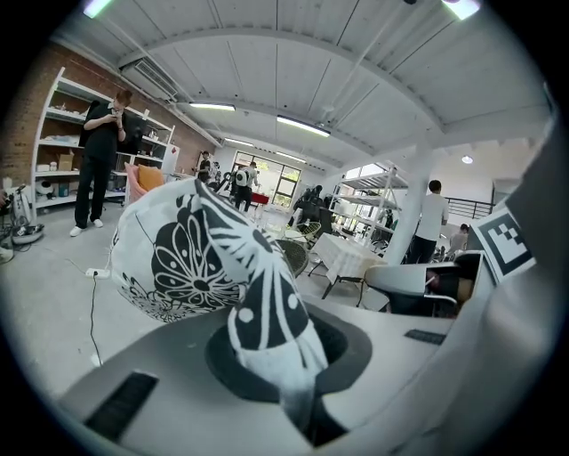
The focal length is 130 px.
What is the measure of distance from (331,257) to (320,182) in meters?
4.699

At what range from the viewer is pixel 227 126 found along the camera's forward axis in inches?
148.51

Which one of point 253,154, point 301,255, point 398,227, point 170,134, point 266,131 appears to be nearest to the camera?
point 301,255

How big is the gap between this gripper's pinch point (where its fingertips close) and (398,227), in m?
2.437

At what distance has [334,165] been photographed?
4539 millimetres

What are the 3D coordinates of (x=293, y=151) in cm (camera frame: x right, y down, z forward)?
(40.4, -265.2, 441.2)

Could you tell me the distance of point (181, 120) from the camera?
2.913 m

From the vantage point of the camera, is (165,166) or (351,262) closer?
(351,262)

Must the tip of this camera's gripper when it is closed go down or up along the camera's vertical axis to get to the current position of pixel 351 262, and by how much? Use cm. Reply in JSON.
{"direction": "down", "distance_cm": 27.1}

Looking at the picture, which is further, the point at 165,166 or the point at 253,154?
the point at 253,154

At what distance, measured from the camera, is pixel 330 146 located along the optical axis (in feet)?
11.781

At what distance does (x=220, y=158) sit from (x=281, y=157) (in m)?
2.546

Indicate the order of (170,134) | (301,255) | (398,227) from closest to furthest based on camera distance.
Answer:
(301,255)
(398,227)
(170,134)

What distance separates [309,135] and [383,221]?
3.024 meters

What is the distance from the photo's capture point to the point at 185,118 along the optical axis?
2735 millimetres

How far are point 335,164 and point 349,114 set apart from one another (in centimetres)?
268.4

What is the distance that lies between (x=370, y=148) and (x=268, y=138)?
3.291 metres

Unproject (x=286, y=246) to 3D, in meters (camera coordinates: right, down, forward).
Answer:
(0.028, 0.134, 0.892)

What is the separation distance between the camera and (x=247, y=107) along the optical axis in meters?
2.399

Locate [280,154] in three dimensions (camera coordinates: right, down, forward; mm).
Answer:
(-79, -2862, 4975)

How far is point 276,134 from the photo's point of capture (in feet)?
12.464

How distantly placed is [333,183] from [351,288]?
463.3 centimetres

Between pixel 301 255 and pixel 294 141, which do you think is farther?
pixel 294 141

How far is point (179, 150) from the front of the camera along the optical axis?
115.58 inches

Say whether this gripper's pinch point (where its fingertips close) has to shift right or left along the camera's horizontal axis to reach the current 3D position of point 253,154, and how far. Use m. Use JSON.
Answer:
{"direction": "left", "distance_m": 1.162}

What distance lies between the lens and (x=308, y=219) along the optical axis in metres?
2.842

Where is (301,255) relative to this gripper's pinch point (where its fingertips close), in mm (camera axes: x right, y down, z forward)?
(101, 109, 630)
